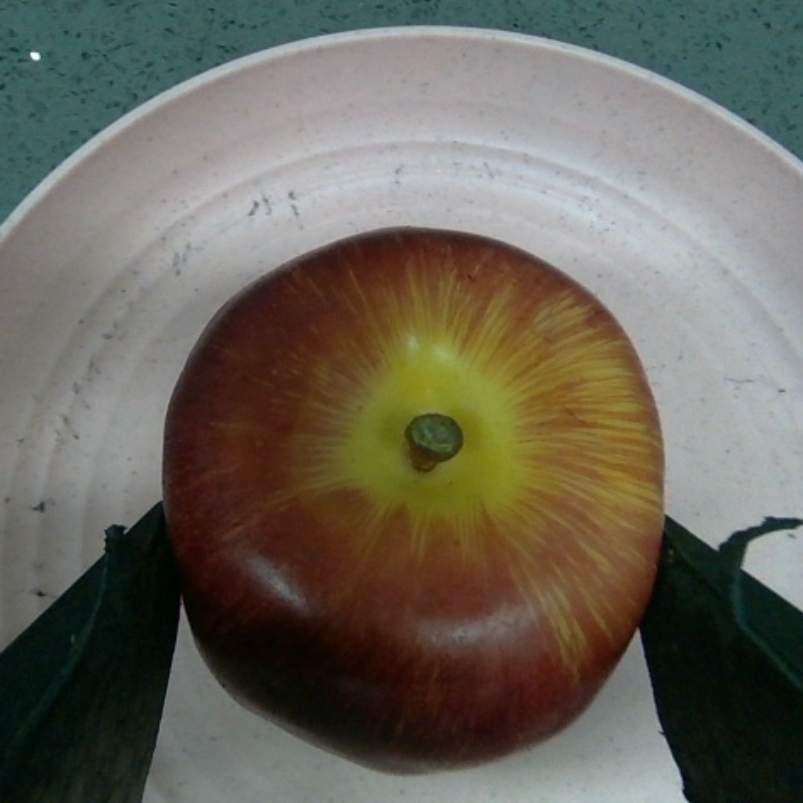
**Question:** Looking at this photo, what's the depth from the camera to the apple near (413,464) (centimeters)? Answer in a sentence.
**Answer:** The apple near (413,464) has a depth from the camera of 8.2cm.

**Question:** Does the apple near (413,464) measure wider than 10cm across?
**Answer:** No

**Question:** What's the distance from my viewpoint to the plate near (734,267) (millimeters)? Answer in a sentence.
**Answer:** From the lens, the plate near (734,267) is about 161mm away.

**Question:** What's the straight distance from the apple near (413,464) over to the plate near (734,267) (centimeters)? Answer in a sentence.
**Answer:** The straight-line distance between the apple near (413,464) and the plate near (734,267) is 12.3cm.

